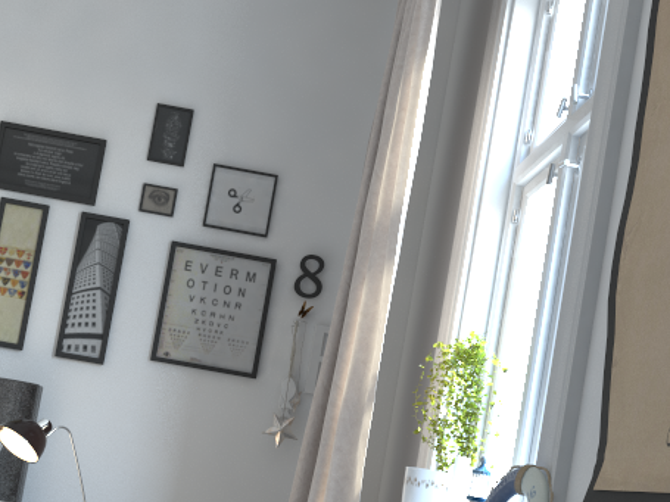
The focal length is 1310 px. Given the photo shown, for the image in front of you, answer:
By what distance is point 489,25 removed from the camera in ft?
12.5

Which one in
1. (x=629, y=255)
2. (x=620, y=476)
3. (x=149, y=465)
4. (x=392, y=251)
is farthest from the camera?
(x=149, y=465)

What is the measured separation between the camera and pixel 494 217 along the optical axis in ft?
11.6

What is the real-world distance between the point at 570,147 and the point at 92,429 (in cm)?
206

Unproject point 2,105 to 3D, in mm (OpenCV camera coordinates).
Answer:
(-1142, -499, 4486)

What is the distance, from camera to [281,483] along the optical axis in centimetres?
437

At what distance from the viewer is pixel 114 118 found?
4516mm

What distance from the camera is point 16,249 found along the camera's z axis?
173 inches

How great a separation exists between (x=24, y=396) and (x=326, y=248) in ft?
3.75

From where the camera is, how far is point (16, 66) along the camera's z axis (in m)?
4.51

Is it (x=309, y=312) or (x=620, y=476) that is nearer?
(x=620, y=476)

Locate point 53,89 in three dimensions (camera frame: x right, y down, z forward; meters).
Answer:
(-0.97, -0.55, 4.51)

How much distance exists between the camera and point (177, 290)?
443 cm

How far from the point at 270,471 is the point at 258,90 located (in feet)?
4.32

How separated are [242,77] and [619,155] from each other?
2.46 metres

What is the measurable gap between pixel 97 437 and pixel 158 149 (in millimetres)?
1010

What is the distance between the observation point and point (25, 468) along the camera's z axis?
4176mm

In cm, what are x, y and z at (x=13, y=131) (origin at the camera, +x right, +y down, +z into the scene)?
(-110, -41, 447)

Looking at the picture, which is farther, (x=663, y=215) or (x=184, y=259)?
(x=184, y=259)

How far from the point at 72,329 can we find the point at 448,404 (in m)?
1.55

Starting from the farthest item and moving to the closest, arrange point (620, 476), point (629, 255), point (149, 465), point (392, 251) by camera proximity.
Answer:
point (149, 465)
point (392, 251)
point (629, 255)
point (620, 476)

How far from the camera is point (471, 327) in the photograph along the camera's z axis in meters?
3.49

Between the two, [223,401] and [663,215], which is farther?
[223,401]
